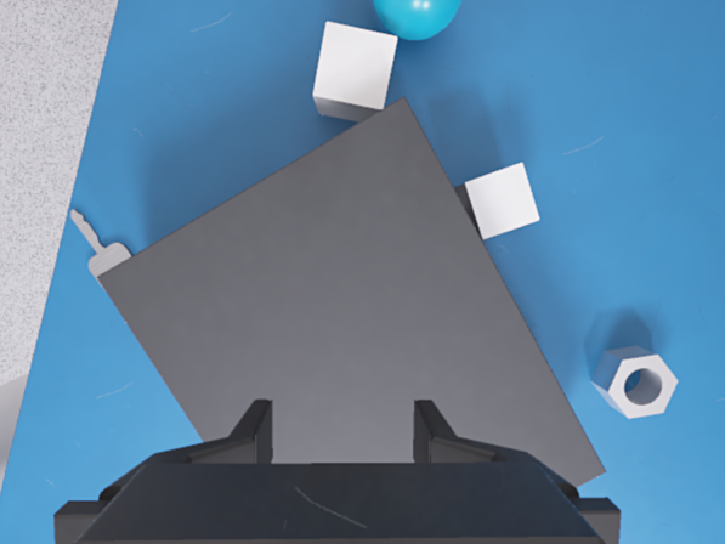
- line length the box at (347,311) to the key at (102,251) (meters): 0.17
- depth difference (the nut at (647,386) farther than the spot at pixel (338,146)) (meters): 0.07
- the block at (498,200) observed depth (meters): 0.24
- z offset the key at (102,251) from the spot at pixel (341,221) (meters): 0.05
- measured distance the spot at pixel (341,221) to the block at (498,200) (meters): 0.09
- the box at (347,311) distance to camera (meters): 0.22
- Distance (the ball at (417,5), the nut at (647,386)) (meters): 0.27
